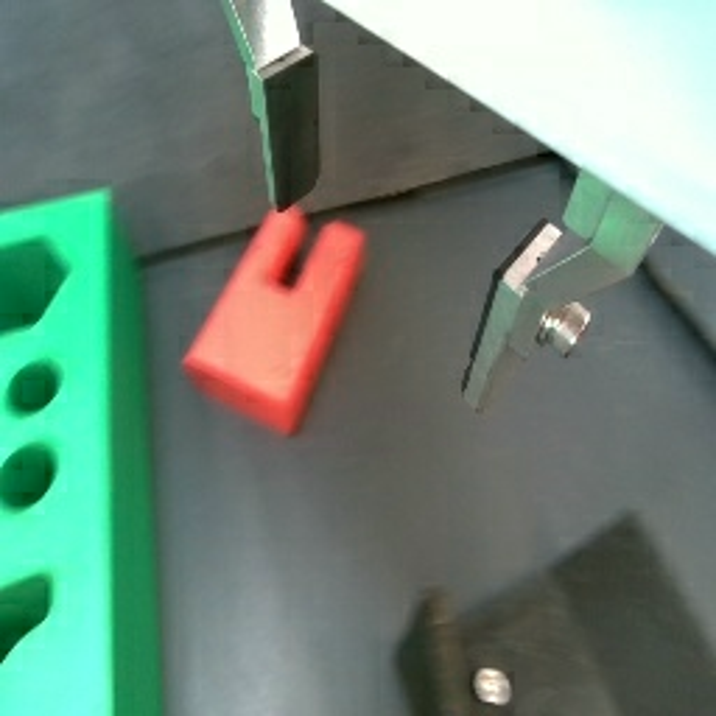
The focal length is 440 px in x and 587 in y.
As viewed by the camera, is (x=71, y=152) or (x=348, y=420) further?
(x=71, y=152)

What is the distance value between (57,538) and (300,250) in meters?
0.18

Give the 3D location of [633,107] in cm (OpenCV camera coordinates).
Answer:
(3.9, -2.6, 6.0)

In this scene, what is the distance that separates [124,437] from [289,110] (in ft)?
0.41

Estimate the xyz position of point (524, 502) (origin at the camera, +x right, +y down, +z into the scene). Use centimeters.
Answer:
(8.7, 5.3, 21.7)

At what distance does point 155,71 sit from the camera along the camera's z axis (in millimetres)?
260

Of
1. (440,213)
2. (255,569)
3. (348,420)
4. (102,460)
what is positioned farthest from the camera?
(440,213)

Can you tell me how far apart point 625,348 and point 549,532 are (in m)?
0.11

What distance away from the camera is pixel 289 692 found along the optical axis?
0.583ft

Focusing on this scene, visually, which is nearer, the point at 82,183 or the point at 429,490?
the point at 429,490

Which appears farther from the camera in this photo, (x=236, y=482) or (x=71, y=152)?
(x=71, y=152)

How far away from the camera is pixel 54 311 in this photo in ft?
0.65

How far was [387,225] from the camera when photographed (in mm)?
305

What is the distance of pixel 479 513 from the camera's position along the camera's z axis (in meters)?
0.21

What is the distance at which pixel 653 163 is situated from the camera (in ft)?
0.20

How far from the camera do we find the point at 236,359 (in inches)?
8.73

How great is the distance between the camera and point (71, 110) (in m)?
0.25

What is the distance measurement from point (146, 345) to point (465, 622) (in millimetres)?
202

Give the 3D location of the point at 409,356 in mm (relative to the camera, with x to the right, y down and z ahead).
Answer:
(35, -2, 255)

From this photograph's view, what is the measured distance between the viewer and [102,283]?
0.21 meters

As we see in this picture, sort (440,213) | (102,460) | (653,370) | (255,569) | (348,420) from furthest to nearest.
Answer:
(440,213), (653,370), (348,420), (255,569), (102,460)

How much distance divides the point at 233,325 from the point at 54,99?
0.487 feet

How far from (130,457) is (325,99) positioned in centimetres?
20.4
